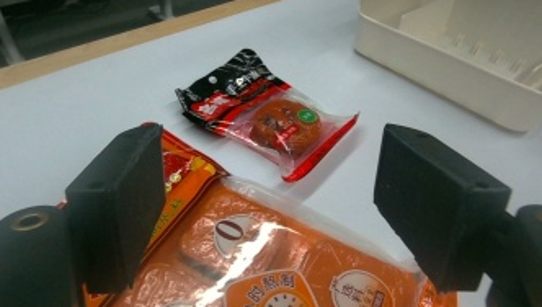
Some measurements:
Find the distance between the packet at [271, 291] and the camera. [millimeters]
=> 200
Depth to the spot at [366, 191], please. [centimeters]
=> 29.1
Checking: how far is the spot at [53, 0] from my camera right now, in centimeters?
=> 181.4
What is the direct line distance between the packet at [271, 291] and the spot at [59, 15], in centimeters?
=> 213.3
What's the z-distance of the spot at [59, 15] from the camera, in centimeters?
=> 182.1
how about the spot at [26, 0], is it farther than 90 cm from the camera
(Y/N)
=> Y.
